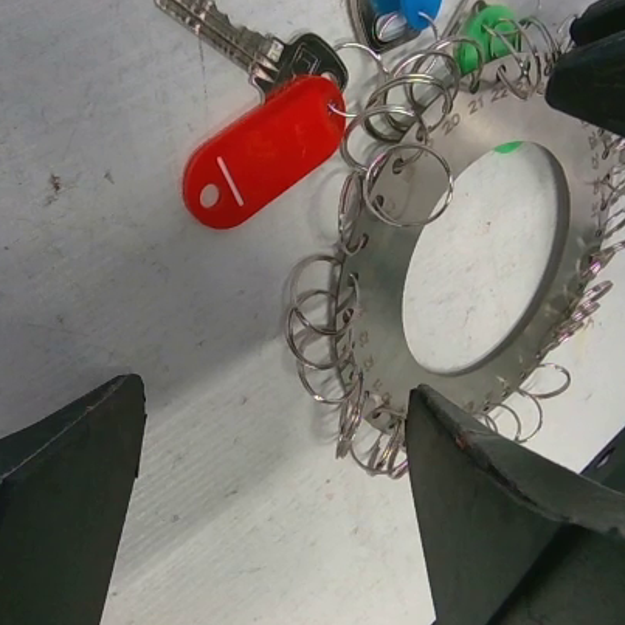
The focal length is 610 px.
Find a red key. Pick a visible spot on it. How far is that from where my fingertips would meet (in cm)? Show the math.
Where the fingertips would meet: at (272, 393), depth ≈ 14.9 cm
Red key: at (287, 137), depth ≈ 14.8 cm
Ahead = object depth − fingertip depth = 14.8 − 14.9 = -0.1 cm
Right of the fingertips ≈ 0.4 cm
Down from the fingertips ≈ -6.2 cm
Distance = √(ahead² + right² + down²) = √((-0.1)² + 0.4² + (-6.2)²) = 6.2 cm
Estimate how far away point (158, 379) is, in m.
0.156
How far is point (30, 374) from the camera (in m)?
0.136
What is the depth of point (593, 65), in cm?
14.6
